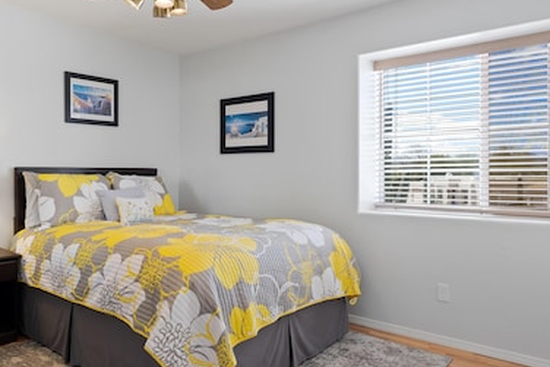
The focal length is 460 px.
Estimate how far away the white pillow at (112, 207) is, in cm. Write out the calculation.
Endpoints: (96, 195), (145, 195)
Actual size ≈ 39.3 cm
Apparent size = 145 - 96 = 49 px
Distance = focal length * actual size / apparent size = 460 * 39.3 / 49 = 368.9 cm
